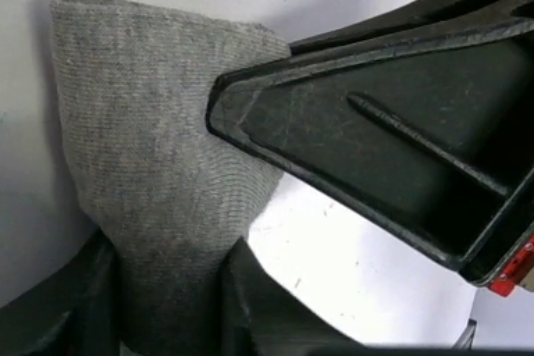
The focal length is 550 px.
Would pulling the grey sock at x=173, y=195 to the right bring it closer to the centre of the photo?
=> yes
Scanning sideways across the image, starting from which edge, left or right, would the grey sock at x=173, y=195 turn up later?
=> right
